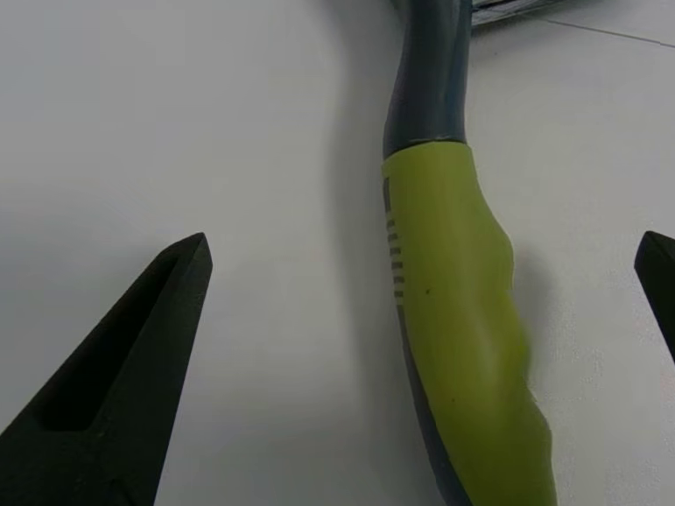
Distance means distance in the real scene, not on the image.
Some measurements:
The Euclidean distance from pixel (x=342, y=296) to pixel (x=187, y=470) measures 6.3 centimetres.
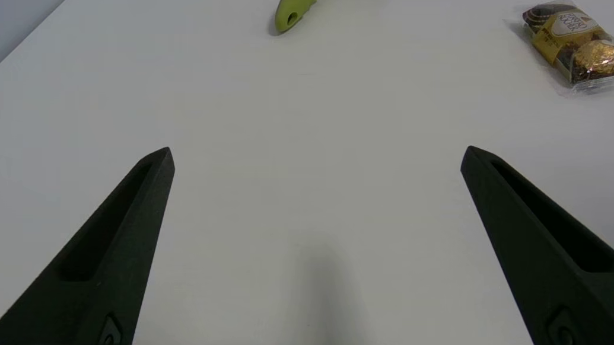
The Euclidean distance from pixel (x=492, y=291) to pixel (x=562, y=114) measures 18.1 centimetres.
